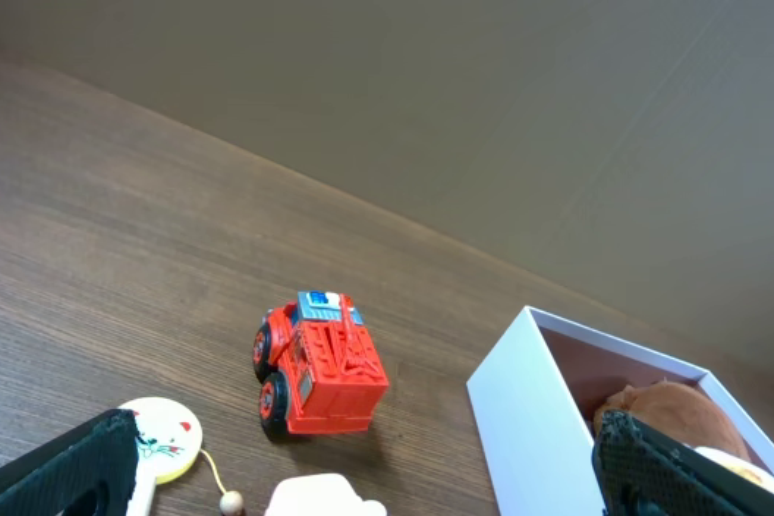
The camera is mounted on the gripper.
Relative to where the gripper currently aims, the white toy at (314, 500) lies 2.5 cm left and 12.3 cm down.
The separation between the fingertips and the brown plush at (669, 405) measures 35.3 cm.
Relative to the jaws, the side-to-side position of the red toy at (317, 364) is 2.8 cm left.
